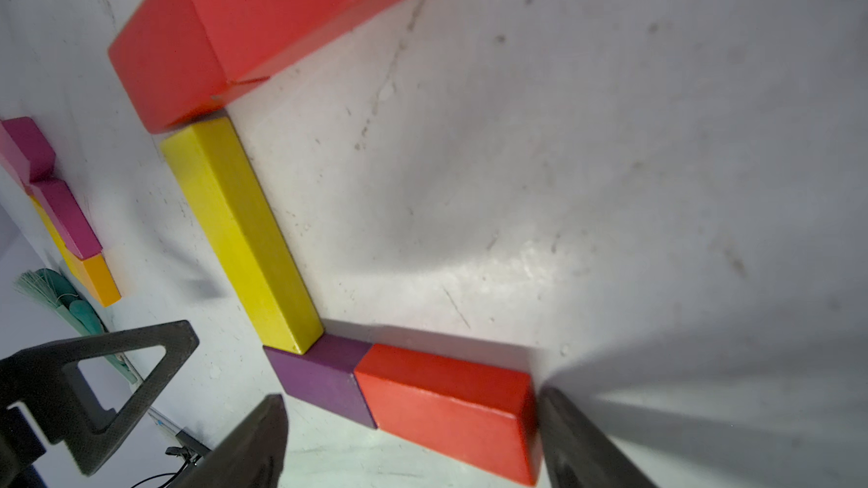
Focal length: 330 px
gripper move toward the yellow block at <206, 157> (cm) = 7.0 to the left, 5.7 up and 4.5 forward
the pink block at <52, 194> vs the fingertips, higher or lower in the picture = higher
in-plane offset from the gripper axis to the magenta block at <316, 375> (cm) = 3.9 to the left and 2.4 down
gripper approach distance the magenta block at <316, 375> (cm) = 3.2
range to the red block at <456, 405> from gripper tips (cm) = 1.3
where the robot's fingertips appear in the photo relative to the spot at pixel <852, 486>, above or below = above
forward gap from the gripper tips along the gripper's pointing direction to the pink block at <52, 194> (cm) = 17.5
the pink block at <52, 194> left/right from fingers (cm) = 28.3 to the left
